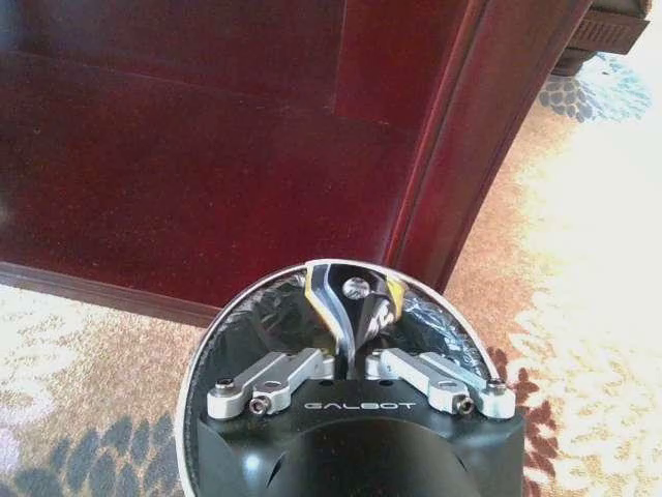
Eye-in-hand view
the spot at (529, 251) observed depth - 670 millimeters.
proximity winner the spot at (34, 384) vs the spot at (336, 77) - The spot at (34, 384).
estimated depth of the spot at (170, 420) - 483 millimeters.
sensor-to-spot at (648, 285) distance - 649 millimeters.
the spot at (591, 307) z distance from camera - 618 millimeters.
